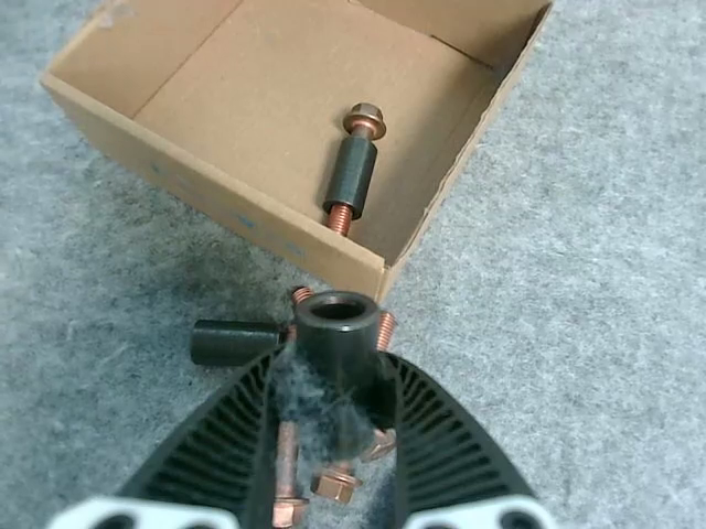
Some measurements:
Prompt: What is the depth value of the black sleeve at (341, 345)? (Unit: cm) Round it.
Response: 10

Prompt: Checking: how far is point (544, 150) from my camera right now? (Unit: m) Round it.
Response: 0.25

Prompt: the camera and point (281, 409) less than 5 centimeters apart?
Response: No

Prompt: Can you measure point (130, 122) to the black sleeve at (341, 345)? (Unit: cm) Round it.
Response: 14

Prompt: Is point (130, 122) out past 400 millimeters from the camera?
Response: No

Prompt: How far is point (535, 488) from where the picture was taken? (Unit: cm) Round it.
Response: 19

